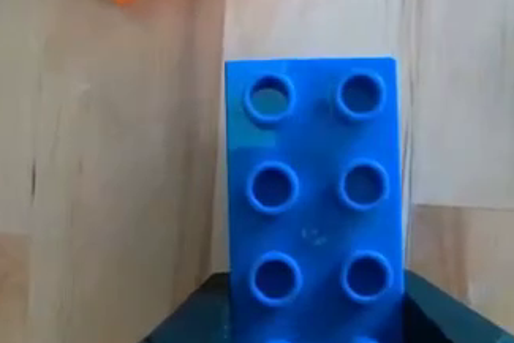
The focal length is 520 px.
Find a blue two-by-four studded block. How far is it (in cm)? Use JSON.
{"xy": [310, 108], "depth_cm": 9.2}
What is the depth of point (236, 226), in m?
0.09
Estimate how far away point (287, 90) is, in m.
0.09
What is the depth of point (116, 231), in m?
0.12
